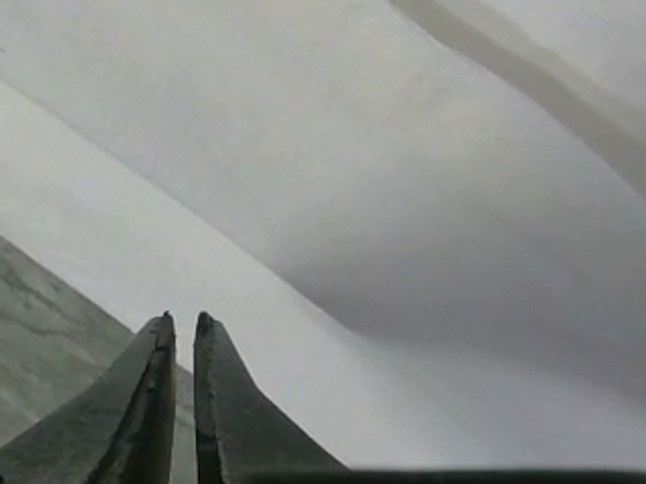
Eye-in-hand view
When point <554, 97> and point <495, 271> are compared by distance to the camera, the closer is point <554, 97>.
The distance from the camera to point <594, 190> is 13.7 cm.
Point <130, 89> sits 16.7 cm from the camera.
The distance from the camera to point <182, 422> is 9.3 cm.
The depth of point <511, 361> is 16.6 cm.
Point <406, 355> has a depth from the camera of 17.8 cm.
